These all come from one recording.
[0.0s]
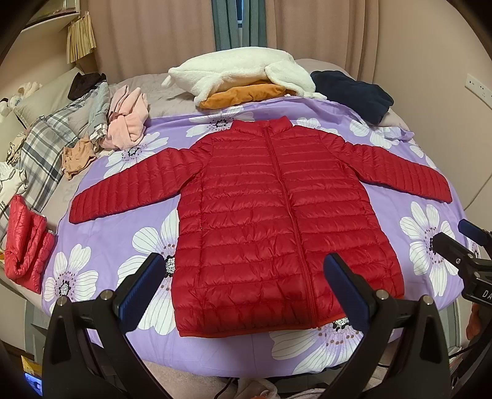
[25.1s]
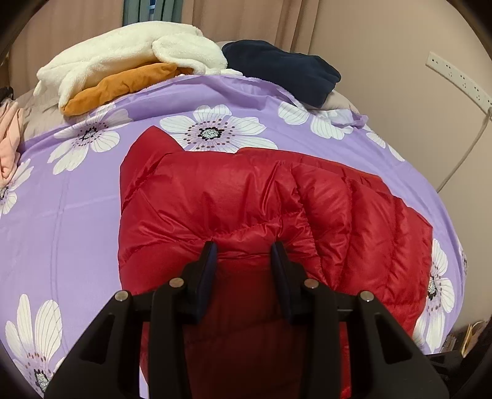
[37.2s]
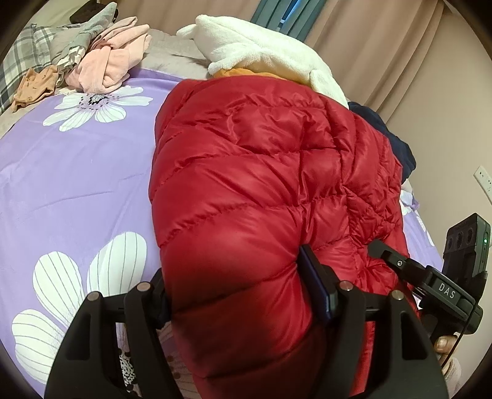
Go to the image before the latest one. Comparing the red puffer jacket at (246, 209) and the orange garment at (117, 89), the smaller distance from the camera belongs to the red puffer jacket.
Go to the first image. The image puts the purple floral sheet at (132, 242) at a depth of 34 centimetres.
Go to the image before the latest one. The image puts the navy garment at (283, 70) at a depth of 39 centimetres.
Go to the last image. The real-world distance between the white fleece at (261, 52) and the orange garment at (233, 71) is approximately 10 centimetres.
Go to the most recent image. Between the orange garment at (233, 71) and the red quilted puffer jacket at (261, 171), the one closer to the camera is the red quilted puffer jacket.
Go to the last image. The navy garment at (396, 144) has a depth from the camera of 48 centimetres.
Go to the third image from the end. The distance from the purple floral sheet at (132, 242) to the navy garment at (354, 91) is 84 centimetres.
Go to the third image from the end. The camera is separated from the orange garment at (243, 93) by 57 centimetres.
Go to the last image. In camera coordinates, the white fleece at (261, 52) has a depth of 36 centimetres.
